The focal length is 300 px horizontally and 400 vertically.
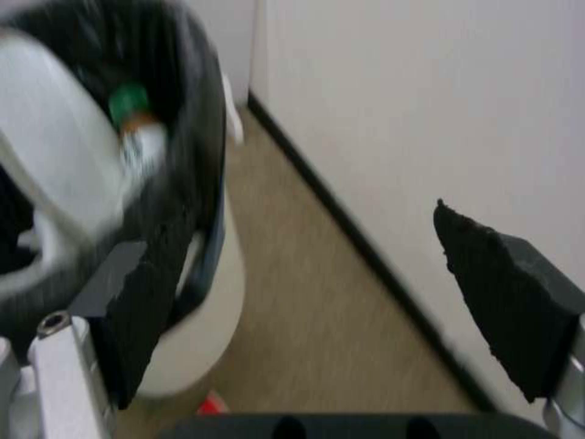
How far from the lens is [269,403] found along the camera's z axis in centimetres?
56.0

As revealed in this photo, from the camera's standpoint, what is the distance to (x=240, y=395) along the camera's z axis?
0.556 meters

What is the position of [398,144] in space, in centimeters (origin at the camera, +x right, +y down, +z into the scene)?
(23.3, -12.5, 64.9)

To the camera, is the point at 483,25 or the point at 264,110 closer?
the point at 483,25

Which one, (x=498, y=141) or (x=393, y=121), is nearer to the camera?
(x=498, y=141)

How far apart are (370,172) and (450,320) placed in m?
0.307

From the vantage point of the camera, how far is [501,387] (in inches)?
23.75

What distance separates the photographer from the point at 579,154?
0.426 metres

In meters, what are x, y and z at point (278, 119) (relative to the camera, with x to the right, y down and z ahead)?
(-0.046, -0.248, 0.970)

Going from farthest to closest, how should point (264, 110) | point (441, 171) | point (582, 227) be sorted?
point (264, 110)
point (441, 171)
point (582, 227)

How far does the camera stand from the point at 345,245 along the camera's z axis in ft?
2.669

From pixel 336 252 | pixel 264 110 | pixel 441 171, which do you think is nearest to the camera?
pixel 441 171

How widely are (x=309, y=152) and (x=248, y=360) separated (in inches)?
19.19

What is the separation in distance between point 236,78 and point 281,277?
57.8 cm

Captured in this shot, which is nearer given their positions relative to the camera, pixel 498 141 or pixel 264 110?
pixel 498 141

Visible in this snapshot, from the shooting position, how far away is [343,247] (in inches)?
31.92

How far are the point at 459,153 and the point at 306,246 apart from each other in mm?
390

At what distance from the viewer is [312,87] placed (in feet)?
2.658

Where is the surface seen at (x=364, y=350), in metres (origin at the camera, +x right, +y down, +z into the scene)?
(0.159, 0.216, 0.656)

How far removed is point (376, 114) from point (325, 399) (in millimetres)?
471

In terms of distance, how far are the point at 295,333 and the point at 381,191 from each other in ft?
1.060

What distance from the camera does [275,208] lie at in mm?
844

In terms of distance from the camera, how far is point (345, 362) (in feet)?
2.084
